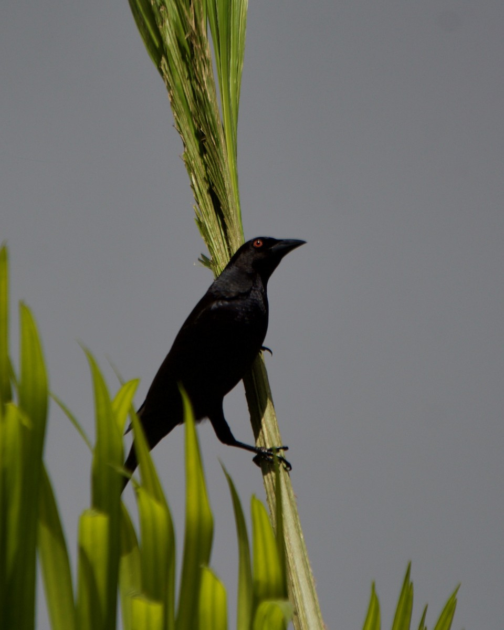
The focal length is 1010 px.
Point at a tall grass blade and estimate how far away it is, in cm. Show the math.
Position in the image: (264, 555)
Edge pixels: (254, 496), (270, 598)
Span in pixels = sqrt((270 - 254)**2 + (598 - 496)**2) = 103 px
True span ~ 9.2 cm
Depth = focal length * true span / span in pixels = 1010 * 9.2 / 103 = 90.2 cm
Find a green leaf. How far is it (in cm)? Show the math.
Position in the image: (157, 552)
Edge pixels: (142, 486), (168, 626)
Span in pixels = sqrt((168 - 142)**2 + (626 - 486)**2) = 142 px
True span ~ 12.6 cm
Depth = focal length * true span / span in pixels = 1010 * 12.6 / 142 = 89.6 cm
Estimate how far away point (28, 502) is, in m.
0.884
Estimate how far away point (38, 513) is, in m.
0.887
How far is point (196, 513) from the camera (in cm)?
89.5
